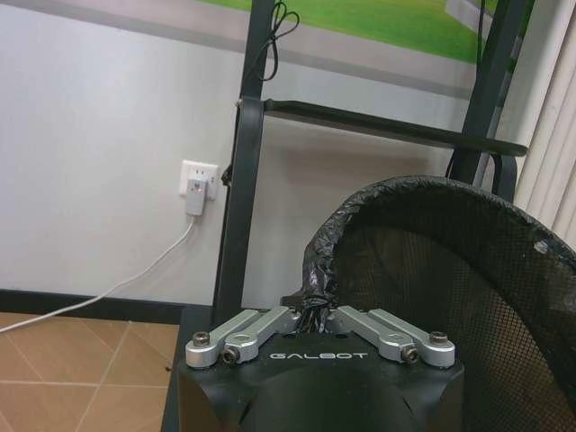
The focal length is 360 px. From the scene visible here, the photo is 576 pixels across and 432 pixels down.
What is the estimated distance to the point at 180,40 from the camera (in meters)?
0.762

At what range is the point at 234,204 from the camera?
592mm

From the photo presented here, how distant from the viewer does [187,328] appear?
2.560 ft

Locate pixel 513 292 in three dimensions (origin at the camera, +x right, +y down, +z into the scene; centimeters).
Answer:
(17.4, 5.5, 27.3)

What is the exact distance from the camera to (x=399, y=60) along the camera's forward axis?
2.760ft

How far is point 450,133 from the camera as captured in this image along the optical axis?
1.968ft

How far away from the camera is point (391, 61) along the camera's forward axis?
84.0 centimetres

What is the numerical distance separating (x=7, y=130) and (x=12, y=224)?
0.214 meters

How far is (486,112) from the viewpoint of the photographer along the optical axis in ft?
2.565

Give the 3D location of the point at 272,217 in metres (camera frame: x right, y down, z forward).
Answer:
(-0.046, -0.010, 0.897)

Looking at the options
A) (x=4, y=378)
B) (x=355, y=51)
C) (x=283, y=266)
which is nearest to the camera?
(x=4, y=378)

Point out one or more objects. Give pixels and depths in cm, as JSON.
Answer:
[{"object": "bin", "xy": [450, 288], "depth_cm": 29.0}]

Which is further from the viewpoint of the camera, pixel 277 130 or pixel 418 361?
pixel 277 130

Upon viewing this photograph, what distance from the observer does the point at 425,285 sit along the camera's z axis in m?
0.288

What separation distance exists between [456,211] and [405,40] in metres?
0.720

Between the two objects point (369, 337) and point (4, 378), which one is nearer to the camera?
point (369, 337)

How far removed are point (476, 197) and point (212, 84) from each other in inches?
27.18

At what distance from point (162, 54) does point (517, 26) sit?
0.757 m
